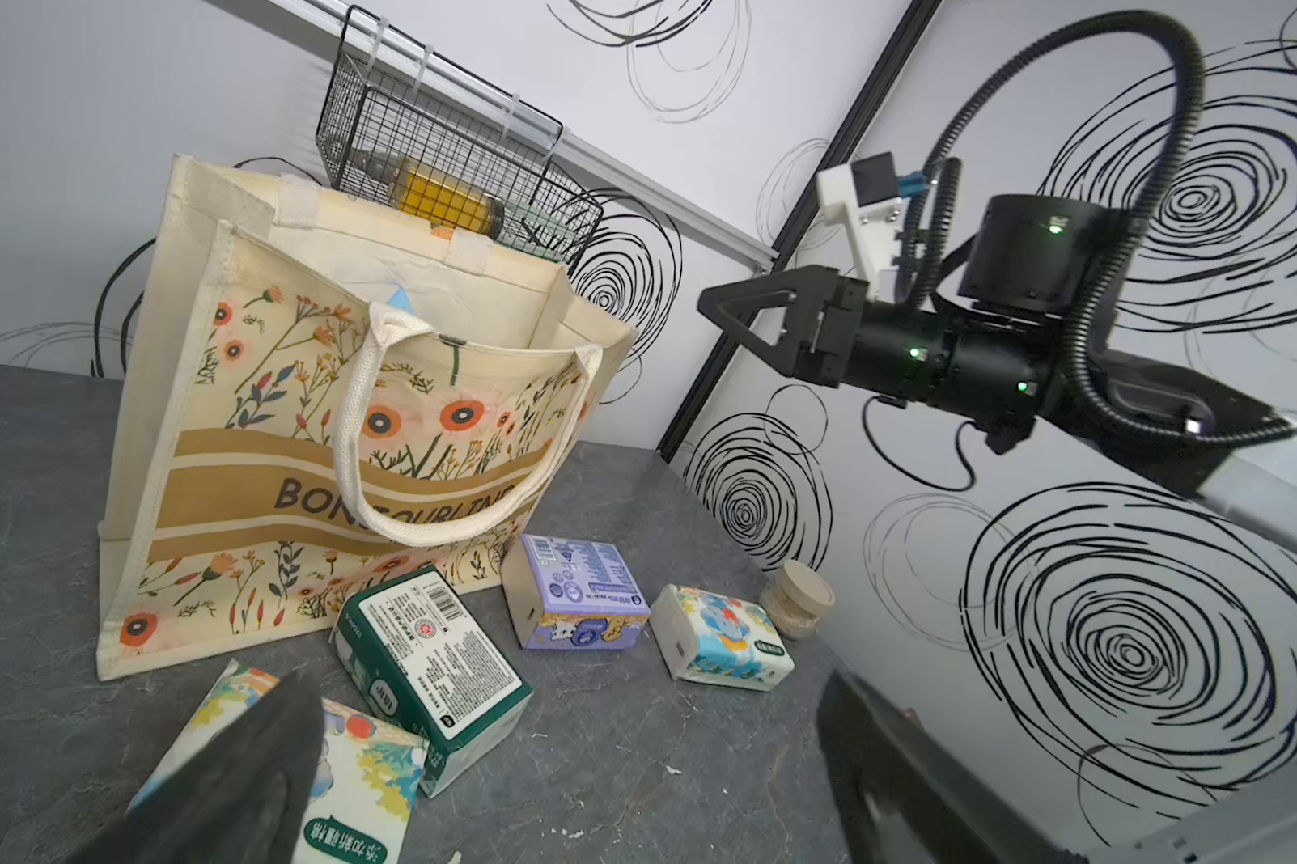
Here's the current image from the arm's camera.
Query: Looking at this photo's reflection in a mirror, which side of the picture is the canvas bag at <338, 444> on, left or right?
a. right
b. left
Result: a
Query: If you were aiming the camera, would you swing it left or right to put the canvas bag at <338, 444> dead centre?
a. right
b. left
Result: b
